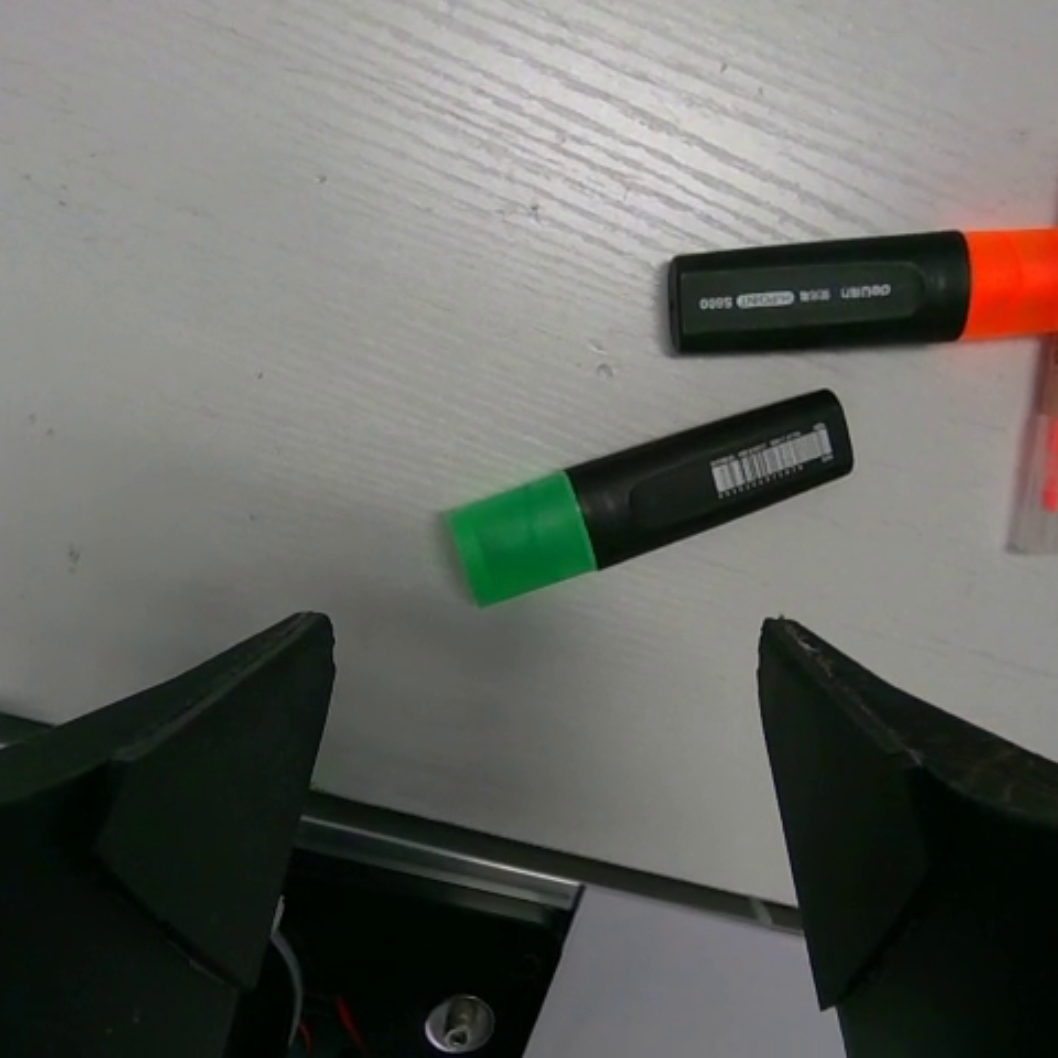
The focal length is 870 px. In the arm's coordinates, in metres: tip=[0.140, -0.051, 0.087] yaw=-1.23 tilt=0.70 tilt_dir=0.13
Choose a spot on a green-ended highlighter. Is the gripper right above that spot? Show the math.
Green-ended highlighter: pixel (591, 516)
Where the gripper would land: (506, 553)
Offset right in the picture ≈ 0.021 m
Offset up in the picture ≈ 0.008 m
Picture right, in the arm's axes = (cos(yaw), sin(yaw)) = (cos(-1.23), sin(-1.23)) = (0.334, -0.942)
Picture up, in the arm's axes = (-sin(yaw), cos(yaw)) = (0.942, 0.334)
Move = offset right × picture right + offset up × picture up = 0.021 × (0.334, -0.942) + 0.008 × (0.942, 0.334) = (0.015, -0.017) m
Target = tip + move = (0.140, -0.051) + (0.015, -0.017) = (0.155, -0.068) m
Distance to move = √(0.015² + (-0.017)²) = 0.023 m
Lined up (within 0.02 m)? 0.023 ≥ 0.02, so no
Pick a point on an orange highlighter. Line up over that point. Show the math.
Orange highlighter: pixel (1041, 527)
Where the gripper would land: (506, 553)
Offset right in the picture ≈ 0.151 m
Offset up in the picture ≈ 0.001 m
Picture right, in the arm's axes = (cos(yaw), sin(yaw)) = (cos(-1.23), sin(-1.23)) = (0.334, -0.942)
Picture up, in the arm's axes = (-sin(yaw), cos(yaw)) = (0.942, 0.334)
Move = offset right × picture right + offset up × picture up = 0.151 × (0.334, -0.942) + 0.001 × (0.942, 0.334) = (0.051, -0.142) m
Target = tip + move = (0.140, -0.051) + (0.051, -0.142) = (0.191, -0.193) m
Distance to move = √(0.051² + (-0.142)²) = 0.151 m
Lined up before the move (within 0.02 m)? 0.151 ≥ 0.02, so no
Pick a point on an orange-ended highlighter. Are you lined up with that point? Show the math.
Orange-ended highlighter: pixel (944, 285)
Where the gripper would land: (506, 553)
Offset right in the picture ≈ 0.109 m
Offset up in the picture ≈ 0.064 m
Picture right, in the arm's axes = (cos(yaw), sin(yaw)) = (cos(-1.23), sin(-1.23)) = (0.334, -0.942)
Picture up, in the arm's axes = (-sin(yaw), cos(yaw)) = (0.942, 0.334)
Move = offset right × picture right + offset up × picture up = 0.109 × (0.334, -0.942) + 0.064 × (0.942, 0.334) = (0.097, -0.081) m
Target = tip + move = (0.140, -0.051) + (0.097, -0.081) = (0.237, -0.132) m
Distance to move = √(0.097² + (-0.081)²) = 0.126 m
Lined up (within 0.02 m)? 0.126 ≥ 0.02, so no
